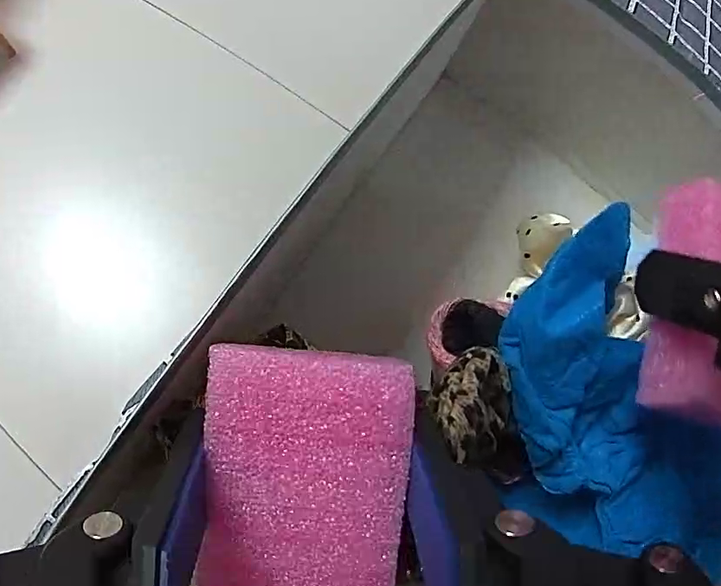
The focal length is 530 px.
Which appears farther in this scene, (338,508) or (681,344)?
(681,344)

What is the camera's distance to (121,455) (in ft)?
0.348

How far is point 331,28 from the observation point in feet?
3.070

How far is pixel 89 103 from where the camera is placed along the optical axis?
31.87 inches

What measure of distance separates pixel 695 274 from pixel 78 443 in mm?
776

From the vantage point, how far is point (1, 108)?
2.549 ft

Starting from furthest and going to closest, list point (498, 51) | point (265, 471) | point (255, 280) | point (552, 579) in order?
point (498, 51) > point (255, 280) > point (265, 471) > point (552, 579)

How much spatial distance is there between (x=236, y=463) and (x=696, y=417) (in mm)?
123

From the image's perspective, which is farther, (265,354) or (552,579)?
(265,354)

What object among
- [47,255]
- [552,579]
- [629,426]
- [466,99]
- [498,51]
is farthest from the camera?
[47,255]

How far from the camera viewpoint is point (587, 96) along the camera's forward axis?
21.8 cm

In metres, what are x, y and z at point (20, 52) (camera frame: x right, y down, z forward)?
(-0.659, -0.481, 0.814)

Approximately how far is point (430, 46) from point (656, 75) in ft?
0.385

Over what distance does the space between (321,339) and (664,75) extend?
7.25 inches

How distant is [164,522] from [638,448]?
149 mm

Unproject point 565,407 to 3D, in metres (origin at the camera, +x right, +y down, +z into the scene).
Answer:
(0.059, 0.032, 0.143)

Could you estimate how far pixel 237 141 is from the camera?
0.836m

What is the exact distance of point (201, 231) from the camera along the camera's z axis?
0.786m

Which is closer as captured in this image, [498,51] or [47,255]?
[498,51]

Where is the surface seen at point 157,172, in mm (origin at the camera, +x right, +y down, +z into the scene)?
(-323, -195, 798)

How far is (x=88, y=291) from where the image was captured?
0.730m

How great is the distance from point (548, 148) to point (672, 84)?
0.082 m

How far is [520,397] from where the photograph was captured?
0.145m
